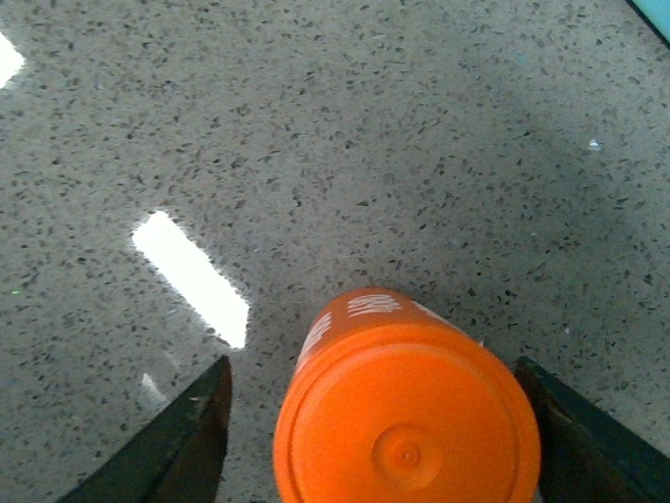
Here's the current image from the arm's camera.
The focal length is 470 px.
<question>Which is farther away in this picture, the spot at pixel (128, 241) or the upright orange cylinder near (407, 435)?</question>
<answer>The spot at pixel (128, 241).</answer>
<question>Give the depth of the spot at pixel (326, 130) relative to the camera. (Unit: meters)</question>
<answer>About 0.16 metres.</answer>
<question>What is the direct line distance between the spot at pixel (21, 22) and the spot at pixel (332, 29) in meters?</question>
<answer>About 0.11 metres.</answer>
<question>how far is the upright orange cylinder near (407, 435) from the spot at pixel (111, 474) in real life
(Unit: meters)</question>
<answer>About 0.05 metres.</answer>
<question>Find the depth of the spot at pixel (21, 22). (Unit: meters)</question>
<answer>About 0.16 metres.</answer>
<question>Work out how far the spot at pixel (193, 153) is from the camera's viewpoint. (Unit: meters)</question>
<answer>About 0.16 metres.</answer>
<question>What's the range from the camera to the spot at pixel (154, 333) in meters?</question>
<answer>About 0.16 metres.</answer>
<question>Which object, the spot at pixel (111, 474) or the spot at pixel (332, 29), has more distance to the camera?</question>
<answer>The spot at pixel (332, 29).</answer>
